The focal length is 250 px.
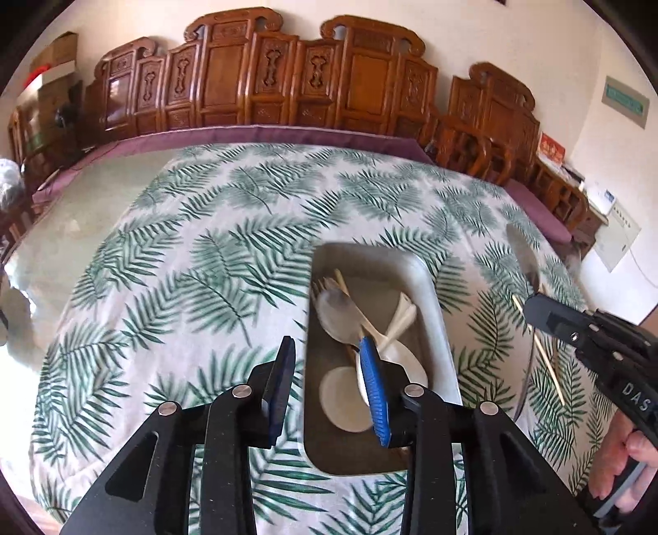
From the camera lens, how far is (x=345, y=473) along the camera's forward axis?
0.441 ft

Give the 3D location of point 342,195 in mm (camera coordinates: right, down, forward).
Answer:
(25, -147, 422)

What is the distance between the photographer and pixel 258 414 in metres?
0.07

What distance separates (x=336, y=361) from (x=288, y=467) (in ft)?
0.33

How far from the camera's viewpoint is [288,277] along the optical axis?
28.7 cm

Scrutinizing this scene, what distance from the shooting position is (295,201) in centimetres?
39.0

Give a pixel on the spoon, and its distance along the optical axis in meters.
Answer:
(522,255), 0.118 meters

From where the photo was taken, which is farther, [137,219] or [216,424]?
[137,219]

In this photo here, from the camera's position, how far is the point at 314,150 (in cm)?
55.3

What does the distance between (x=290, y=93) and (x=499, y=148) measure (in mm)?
942

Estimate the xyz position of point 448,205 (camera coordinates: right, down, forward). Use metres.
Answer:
(0.250, -0.154, 0.469)

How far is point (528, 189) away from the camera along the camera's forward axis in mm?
1088

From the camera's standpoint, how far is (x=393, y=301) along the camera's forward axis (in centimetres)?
28.0

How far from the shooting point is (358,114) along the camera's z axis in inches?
40.44

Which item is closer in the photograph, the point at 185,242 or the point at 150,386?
the point at 150,386

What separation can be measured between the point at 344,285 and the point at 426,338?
102 millimetres

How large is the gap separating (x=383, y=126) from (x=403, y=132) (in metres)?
0.11

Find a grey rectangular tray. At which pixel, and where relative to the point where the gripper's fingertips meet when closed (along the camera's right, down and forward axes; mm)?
(436, 313), offset (100, -4, 88)

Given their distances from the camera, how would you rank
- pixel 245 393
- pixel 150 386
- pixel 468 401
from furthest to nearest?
pixel 468 401, pixel 150 386, pixel 245 393
